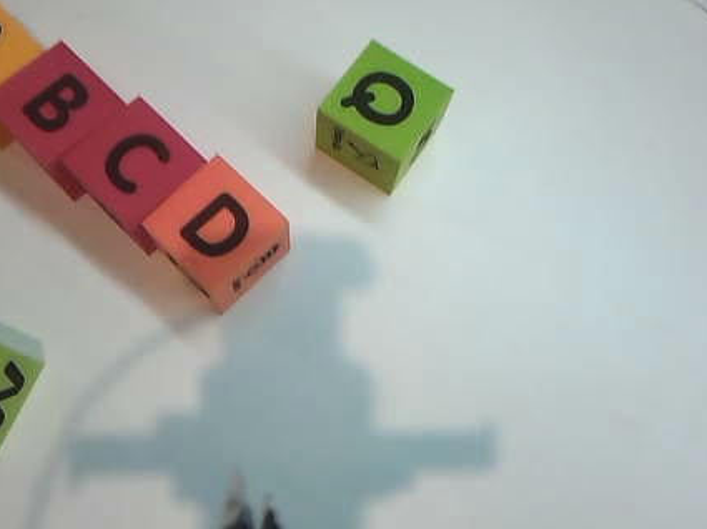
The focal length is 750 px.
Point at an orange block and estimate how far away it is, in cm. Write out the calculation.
Pixel: (222, 232)
Endpoints: (180, 268), (260, 195)
Span in pixels = √((260 - 180)² + (268 - 195)²) = 108 px
Physical span ≈ 5.1 cm
Depth = focal length · physical span / span in pixels = 750 · 5.1 / 108 = 35.4 cm
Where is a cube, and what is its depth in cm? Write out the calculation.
Pixel: (380, 115)
Endpoints: (346, 165), (413, 65)
Span in pixels = √((413 - 346)² + (165 - 65)²) = 120 px
Physical span ≈ 6.4 cm
Depth = focal length · physical span / span in pixels = 750 · 6.4 / 120 = 40.0 cm
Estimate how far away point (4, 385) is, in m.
0.35
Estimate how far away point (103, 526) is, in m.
0.37
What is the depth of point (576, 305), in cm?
40.7
